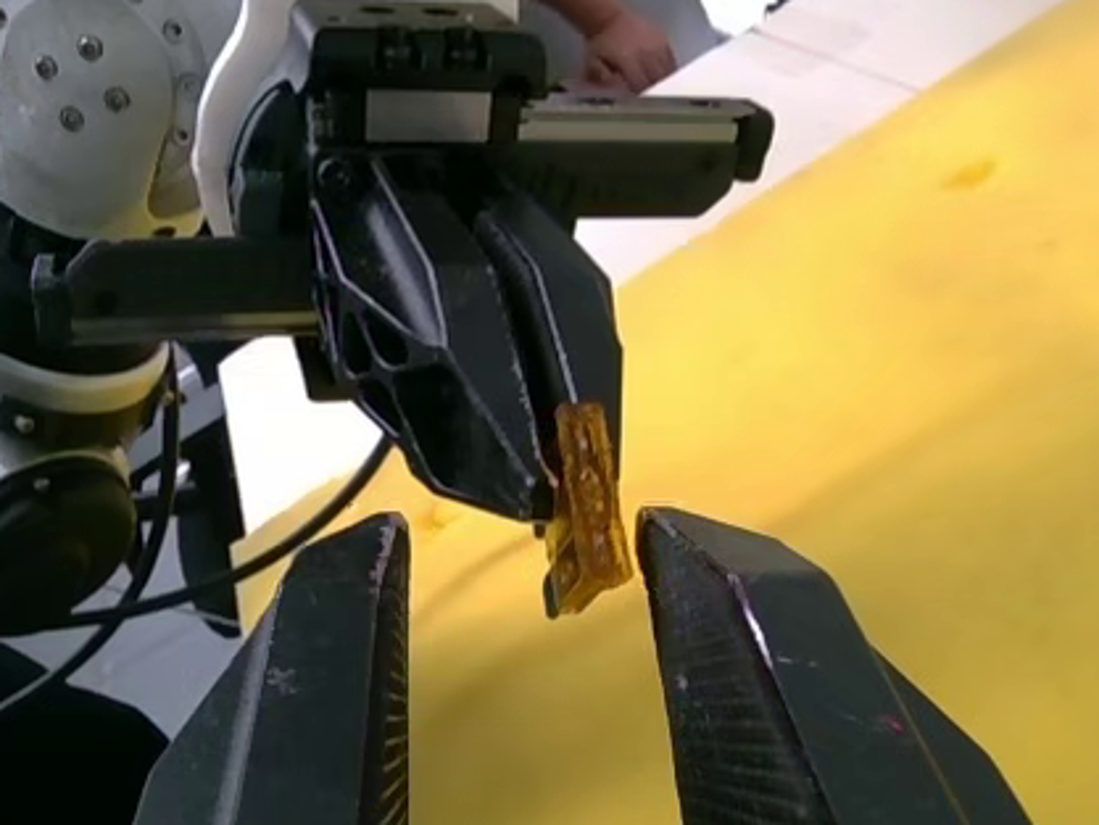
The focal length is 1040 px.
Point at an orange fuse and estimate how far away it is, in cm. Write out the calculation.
Pixel: (586, 504)
Edges: (589, 401), (589, 604)
Size in pixels = 604 - 401 = 203 px
Real size ≈ 2.1 cm
Depth = focal length × real size / size in pixels = 1040 × 2.1 / 203 = 10.8 cm
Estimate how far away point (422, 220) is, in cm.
13.5
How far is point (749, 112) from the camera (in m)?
0.189
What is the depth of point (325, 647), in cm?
7.1
